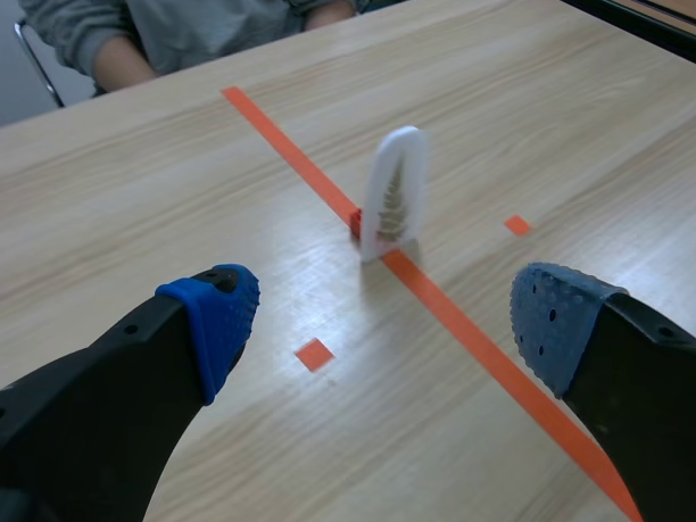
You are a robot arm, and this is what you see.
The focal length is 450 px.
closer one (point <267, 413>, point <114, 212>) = point <267, 413>
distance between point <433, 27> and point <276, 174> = 299mm
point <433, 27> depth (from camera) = 541mm
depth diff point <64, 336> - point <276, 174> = -92mm
